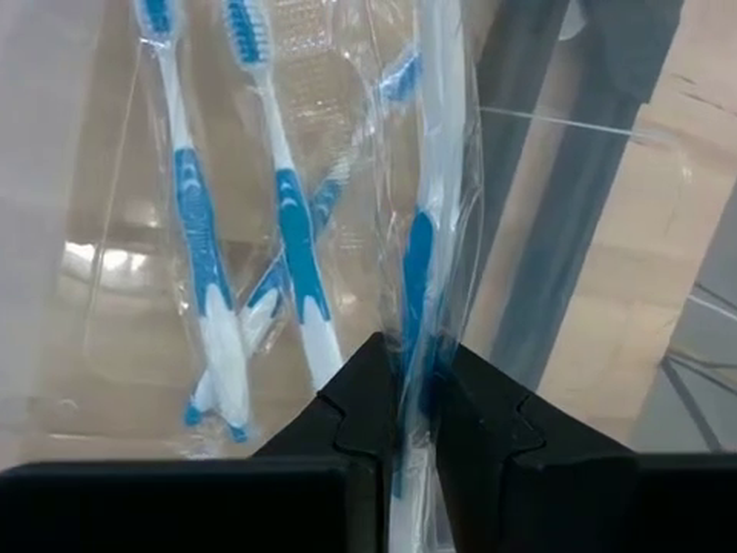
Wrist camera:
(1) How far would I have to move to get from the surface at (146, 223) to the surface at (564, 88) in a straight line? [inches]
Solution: Around 7.3 inches.
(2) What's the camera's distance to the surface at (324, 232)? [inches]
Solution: Around 7.9 inches.
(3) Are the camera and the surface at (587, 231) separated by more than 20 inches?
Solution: No.
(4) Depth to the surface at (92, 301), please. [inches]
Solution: Around 7.4 inches.
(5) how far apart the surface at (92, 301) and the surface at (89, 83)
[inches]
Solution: Around 3.1 inches.
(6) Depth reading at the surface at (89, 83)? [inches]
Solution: Around 6.6 inches.
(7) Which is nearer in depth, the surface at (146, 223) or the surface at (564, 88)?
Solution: The surface at (146, 223).
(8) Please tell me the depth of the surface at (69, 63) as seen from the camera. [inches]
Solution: Around 6.4 inches.
